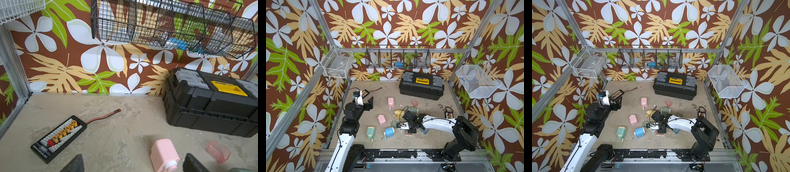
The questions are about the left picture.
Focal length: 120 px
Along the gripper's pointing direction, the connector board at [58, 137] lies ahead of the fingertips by 20.9 cm.
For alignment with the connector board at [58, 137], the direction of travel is left.
